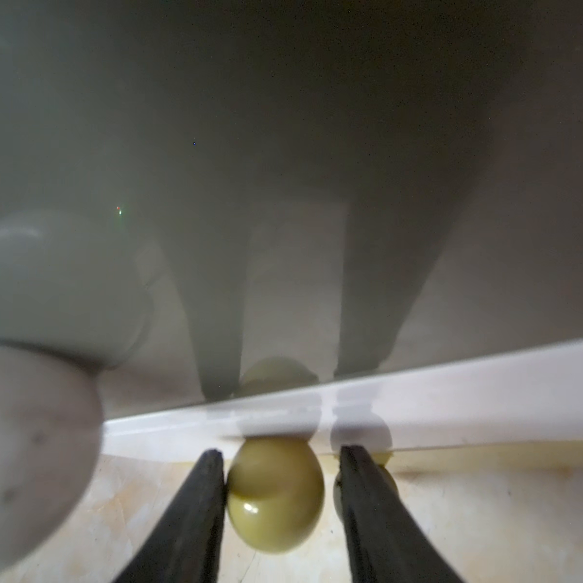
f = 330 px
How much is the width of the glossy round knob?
2.6 cm

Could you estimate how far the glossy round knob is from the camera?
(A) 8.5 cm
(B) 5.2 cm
(A) 8.5 cm

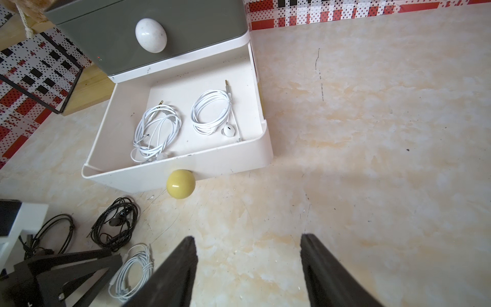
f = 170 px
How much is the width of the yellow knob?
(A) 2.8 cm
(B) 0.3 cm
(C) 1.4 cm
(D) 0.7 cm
(A) 2.8 cm

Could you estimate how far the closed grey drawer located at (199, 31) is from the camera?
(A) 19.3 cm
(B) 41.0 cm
(A) 19.3 cm

